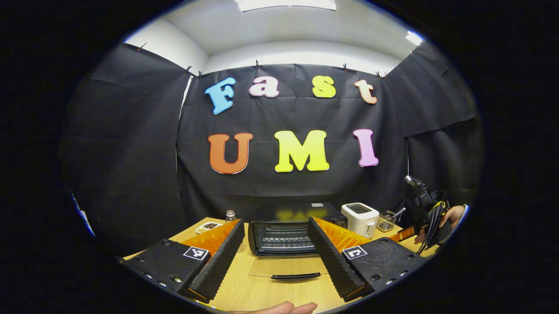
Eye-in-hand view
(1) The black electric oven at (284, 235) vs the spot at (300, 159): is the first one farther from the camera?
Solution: no
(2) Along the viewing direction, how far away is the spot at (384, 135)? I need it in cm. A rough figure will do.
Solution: About 77 cm from the camera.
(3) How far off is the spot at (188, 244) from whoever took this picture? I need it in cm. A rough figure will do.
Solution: Depth: 7 cm.
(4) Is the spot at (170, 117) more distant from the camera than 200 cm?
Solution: no
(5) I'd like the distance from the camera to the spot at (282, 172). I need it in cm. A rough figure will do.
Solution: The spot at (282, 172) sits about 81 cm away.
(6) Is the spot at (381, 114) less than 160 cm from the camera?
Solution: yes
